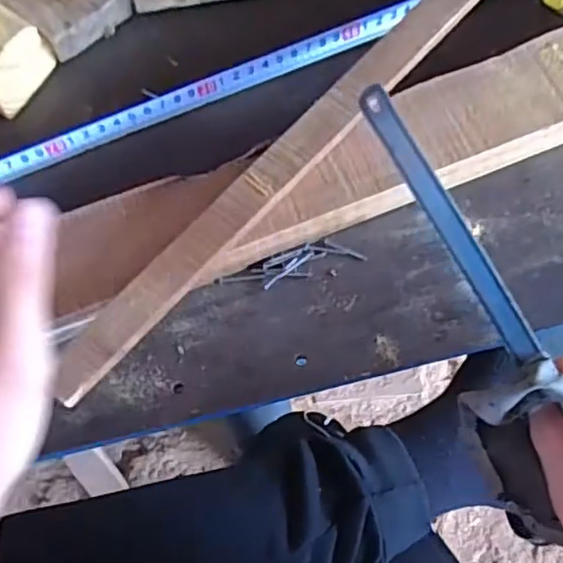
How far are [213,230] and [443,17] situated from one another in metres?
0.189

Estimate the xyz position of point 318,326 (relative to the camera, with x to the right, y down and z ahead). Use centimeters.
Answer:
(2.2, 2.7, 35.9)

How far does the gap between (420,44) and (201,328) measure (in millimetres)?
207

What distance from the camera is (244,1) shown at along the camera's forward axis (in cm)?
46.9

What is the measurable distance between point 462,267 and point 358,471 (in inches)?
7.76

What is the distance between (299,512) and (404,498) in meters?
0.086

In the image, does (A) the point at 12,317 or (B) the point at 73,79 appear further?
(B) the point at 73,79

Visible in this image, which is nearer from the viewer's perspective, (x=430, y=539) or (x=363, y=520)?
(x=363, y=520)

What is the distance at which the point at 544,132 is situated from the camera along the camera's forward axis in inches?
14.92

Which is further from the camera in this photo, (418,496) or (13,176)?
(418,496)

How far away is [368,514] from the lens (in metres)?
0.432

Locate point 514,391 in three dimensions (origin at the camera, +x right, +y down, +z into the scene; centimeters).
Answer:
(11.4, 5.4, 29.9)

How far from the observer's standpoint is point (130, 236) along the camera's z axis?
36.3cm

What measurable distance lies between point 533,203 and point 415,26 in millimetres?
124

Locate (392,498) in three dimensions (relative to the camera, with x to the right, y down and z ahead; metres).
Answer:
(0.082, 0.160, 0.446)

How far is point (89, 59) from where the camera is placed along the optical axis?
0.451 m

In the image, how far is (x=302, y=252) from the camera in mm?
377

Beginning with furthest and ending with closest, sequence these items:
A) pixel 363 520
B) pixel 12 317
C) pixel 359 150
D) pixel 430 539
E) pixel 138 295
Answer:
pixel 430 539
pixel 363 520
pixel 359 150
pixel 138 295
pixel 12 317

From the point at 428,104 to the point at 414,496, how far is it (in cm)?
27.4

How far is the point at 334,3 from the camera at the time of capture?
1.544 ft

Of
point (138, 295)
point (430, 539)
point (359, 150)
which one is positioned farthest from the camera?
point (430, 539)

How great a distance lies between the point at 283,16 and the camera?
469 millimetres

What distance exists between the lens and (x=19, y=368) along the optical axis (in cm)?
24.3
